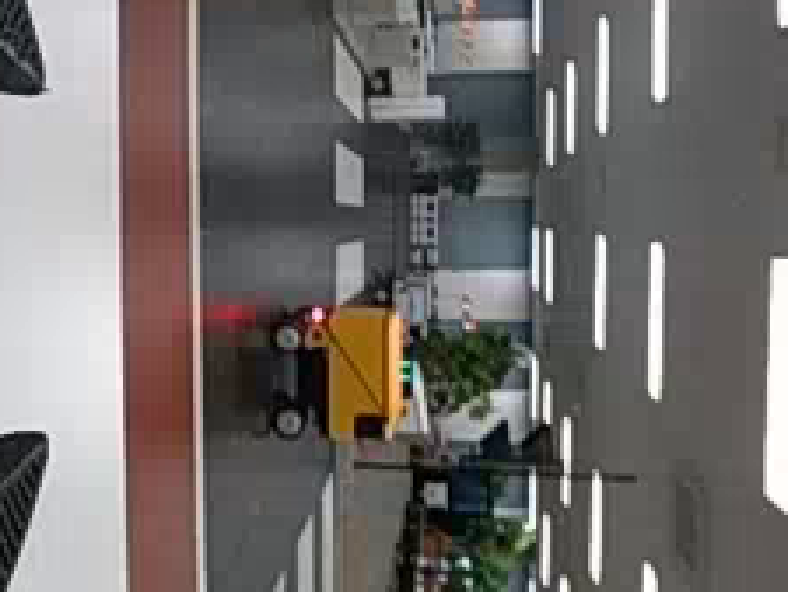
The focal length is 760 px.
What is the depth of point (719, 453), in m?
4.74
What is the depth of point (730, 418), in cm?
456.0
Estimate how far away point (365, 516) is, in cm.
809.4
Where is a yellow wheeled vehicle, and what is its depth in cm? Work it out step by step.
Pixel: (337, 345)
Opposite edges: (337, 310), (337, 439)
Size in the image = 439 - 310 = 129 px
True size: about 73.0 cm
Depth = focal length * true size / size in the image = 760 * 73.0 / 129 = 430.1 cm
